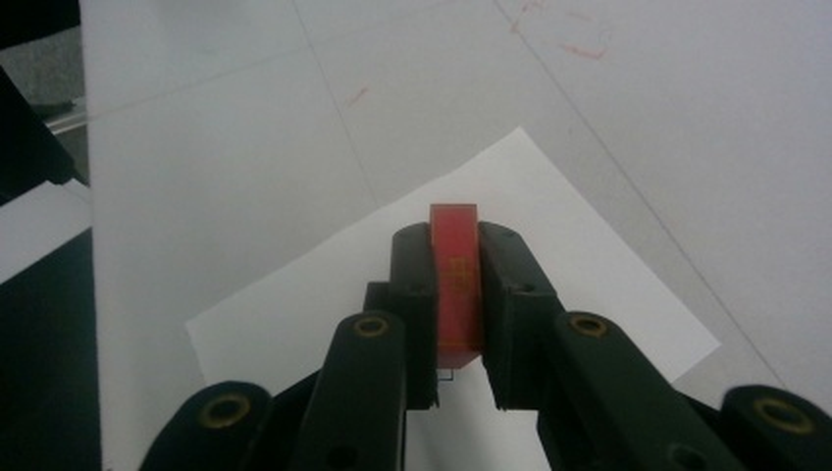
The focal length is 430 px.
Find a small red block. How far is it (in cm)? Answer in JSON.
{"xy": [456, 269], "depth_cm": 9.5}
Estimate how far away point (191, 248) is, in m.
0.160
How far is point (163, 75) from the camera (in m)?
0.200
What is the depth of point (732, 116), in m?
0.170
